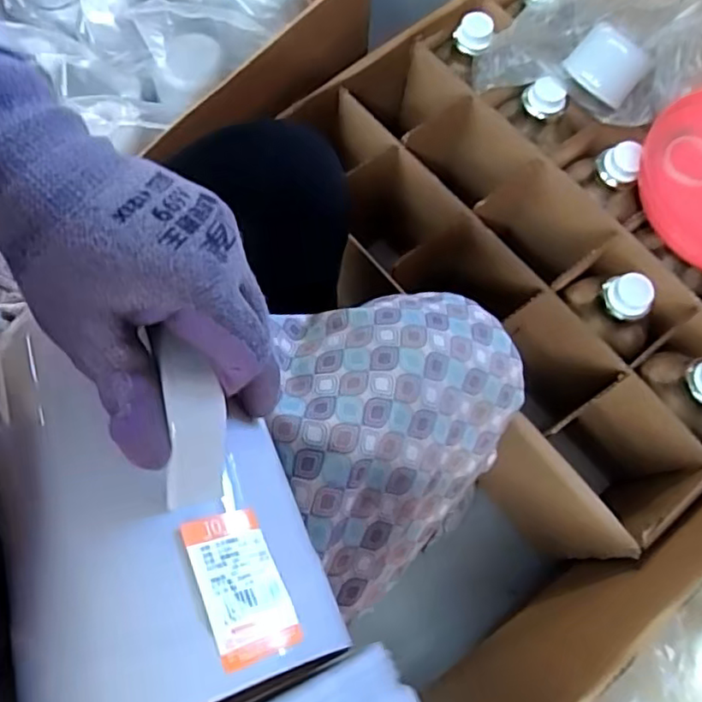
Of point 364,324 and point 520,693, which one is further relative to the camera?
point 520,693

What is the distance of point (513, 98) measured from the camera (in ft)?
2.541

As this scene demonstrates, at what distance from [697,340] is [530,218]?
246mm

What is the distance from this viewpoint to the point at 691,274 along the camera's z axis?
704mm

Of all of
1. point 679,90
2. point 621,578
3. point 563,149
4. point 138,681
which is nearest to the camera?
point 138,681

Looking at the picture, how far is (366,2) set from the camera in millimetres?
743

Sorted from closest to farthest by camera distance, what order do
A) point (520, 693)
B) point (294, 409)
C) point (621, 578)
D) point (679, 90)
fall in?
point (294, 409), point (520, 693), point (621, 578), point (679, 90)

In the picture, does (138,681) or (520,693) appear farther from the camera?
(520,693)

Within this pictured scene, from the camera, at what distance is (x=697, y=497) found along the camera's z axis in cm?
60.6

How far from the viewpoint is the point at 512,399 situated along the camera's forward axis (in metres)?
0.412

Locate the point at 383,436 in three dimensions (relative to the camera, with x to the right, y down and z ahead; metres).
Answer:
(0.019, 0.050, 0.356)

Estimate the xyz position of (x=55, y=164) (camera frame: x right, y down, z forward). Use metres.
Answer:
(-0.103, -0.065, 0.209)

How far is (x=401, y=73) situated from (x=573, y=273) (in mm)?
363

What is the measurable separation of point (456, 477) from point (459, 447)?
0.026 m

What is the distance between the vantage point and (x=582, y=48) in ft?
2.302

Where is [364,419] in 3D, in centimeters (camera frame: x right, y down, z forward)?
(0.8, 4.0, 35.0)

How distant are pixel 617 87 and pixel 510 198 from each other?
0.173m

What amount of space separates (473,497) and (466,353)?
48.0 cm

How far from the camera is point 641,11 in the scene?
67.5 centimetres

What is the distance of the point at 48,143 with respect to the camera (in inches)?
8.35

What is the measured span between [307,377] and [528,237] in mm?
529

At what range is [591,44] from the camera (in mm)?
695

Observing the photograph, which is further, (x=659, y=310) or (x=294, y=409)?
(x=659, y=310)
